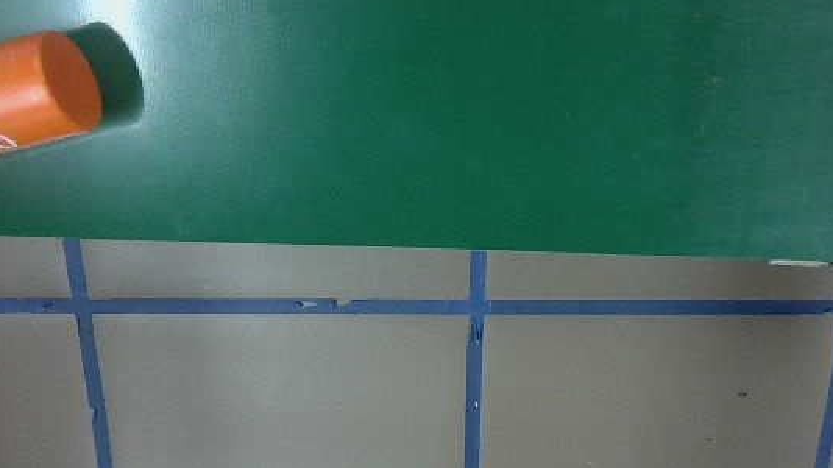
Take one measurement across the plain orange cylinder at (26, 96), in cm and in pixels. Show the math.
Real size ≈ 4.4 cm
Opposite edges: (12, 41), (38, 142)
Apparent size = √((38 - 12)² + (142 - 41)²) = 104 px
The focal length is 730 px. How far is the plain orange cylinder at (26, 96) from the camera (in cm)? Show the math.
Depth = focal length · real size / apparent size = 730 · 4.4 / 104 = 30.9 cm
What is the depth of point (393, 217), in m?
0.360
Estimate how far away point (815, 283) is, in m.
0.453
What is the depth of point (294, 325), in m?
0.456
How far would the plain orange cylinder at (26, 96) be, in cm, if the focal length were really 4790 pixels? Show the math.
Depth = focal length · real size / apparent size = 4790 · 4.4 / 104 = 202.7 cm
